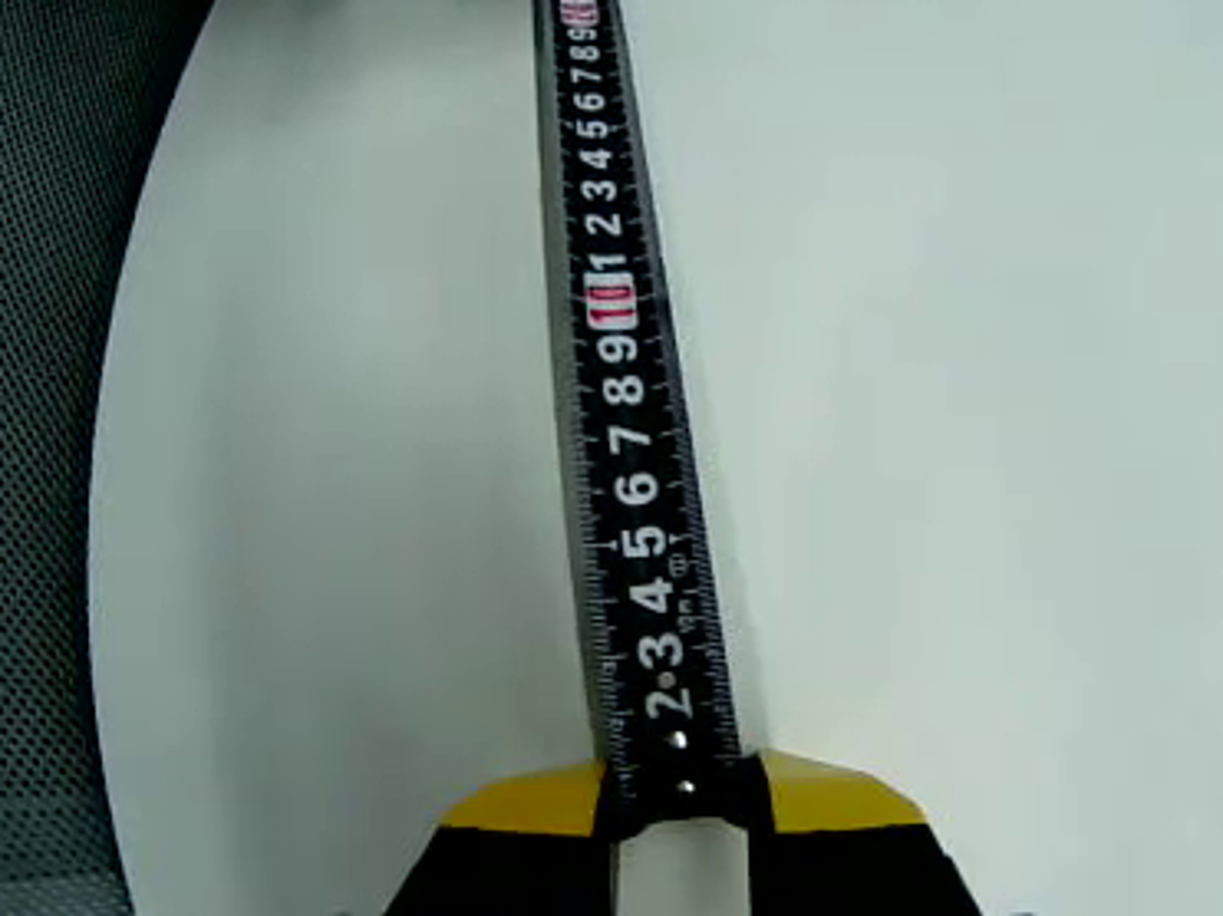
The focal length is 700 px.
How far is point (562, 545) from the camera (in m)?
0.14
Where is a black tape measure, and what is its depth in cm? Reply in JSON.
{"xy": [647, 588], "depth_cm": 12.2}
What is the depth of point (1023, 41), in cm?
17.5
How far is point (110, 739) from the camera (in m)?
0.13
